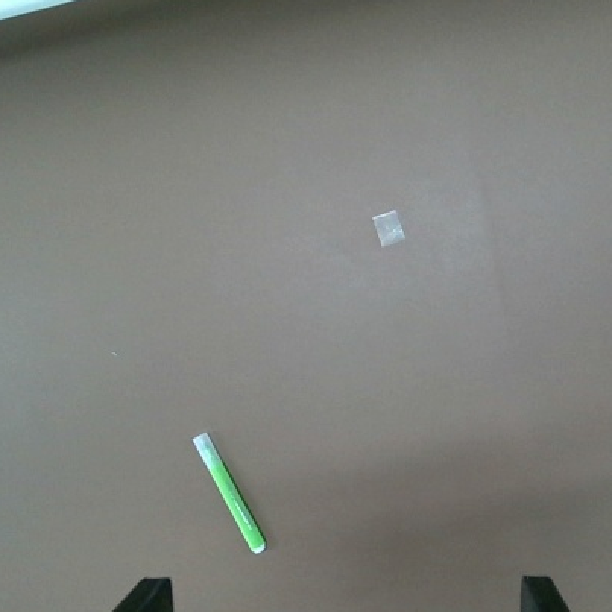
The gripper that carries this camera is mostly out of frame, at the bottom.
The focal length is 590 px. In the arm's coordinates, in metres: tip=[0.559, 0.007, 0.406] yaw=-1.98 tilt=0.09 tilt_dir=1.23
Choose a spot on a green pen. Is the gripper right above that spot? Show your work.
Green pen: pixel (230, 492)
Where the gripper would land: (412, 390)
Error right in the image: about -0.183 m
Error up in the image: about -0.099 m
Image right, in the arm's axes = (cos(yaw), sin(yaw)) = (cos(-1.98), sin(-1.98)) = (-0.398, -0.917)
Image up, in the arm's axes = (-sin(yaw), cos(yaw)) = (0.917, -0.398)
Move = error right * image right + error up * image up = -0.183 * (-0.398, -0.917) + (-0.099) * (0.917, -0.398) = (-0.018, 0.207) m
New position = tip + move = (0.559, 0.007) + (-0.018, 0.207) = (0.541, 0.214) m
Distance to move = sqrt((-0.018)^2 + 0.207^2) = 0.208 m
Lined up (within 0.02 m)? 0.208 >= 0.02, so no
